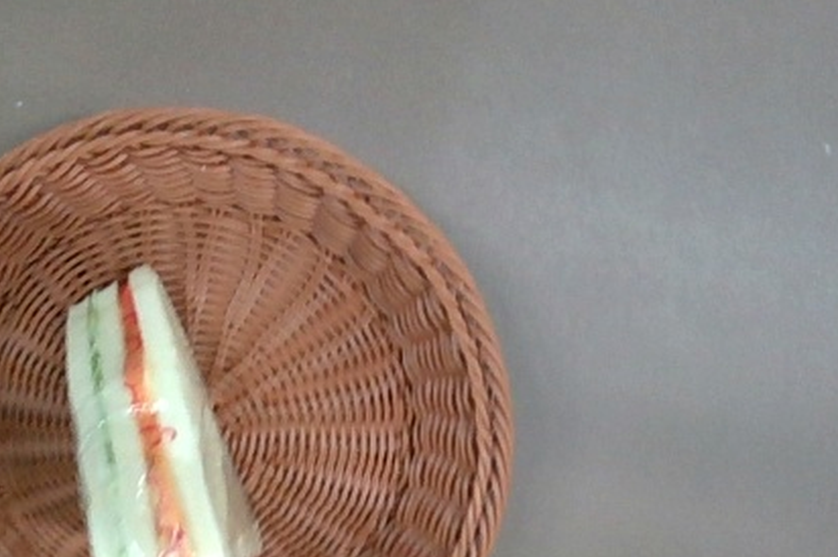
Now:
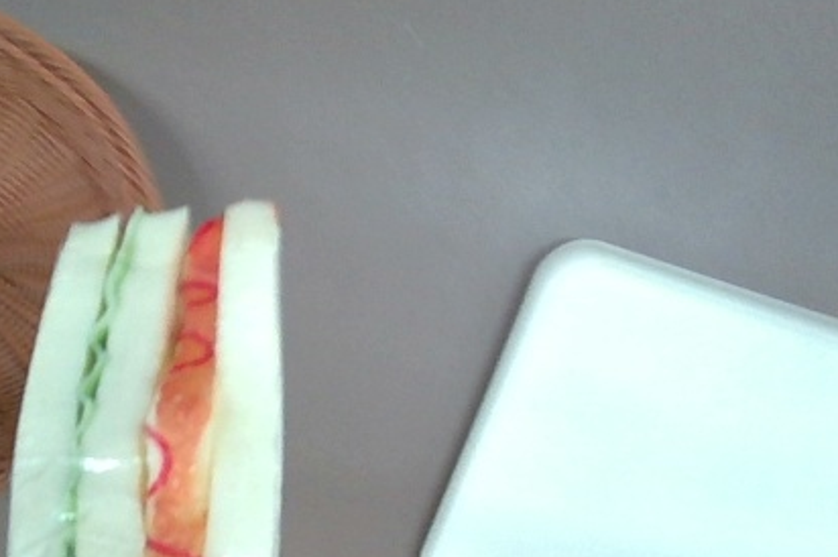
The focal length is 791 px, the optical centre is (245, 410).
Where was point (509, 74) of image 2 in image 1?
out of view
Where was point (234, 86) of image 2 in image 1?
[581, 211]
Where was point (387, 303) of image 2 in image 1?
[755, 486]
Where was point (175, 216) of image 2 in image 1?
moved
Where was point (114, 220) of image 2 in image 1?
moved
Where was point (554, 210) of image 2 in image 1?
out of view
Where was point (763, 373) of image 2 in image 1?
out of view
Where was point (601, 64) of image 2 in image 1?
out of view
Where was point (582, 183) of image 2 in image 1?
out of view
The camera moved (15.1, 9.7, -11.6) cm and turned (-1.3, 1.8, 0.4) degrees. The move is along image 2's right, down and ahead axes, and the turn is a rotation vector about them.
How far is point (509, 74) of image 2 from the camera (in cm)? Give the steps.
Same point in image 1: out of view, so can't triangulate
Estimated depth ~ 47.6 cm
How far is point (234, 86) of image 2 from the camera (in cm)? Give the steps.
Same point in image 1: (581, 211)
Lens distortion: small
Corrected for the turn = (581, 211) rotated by (1.3, -1.8, -0.4) degrees = (553, 192)
Parallax in x = 553 - 234 = 319 px
Pixels from centre = 553 - 245 = 308 px
Depth = (focal length * move right - pixels from centre * move ahead) / parallax = (791 * 15.1 - 308 * (-11.6)) / 319 = (11944.1 - (-3572.8)) / 319 = 15516.9 / 319 = 48.6 cm
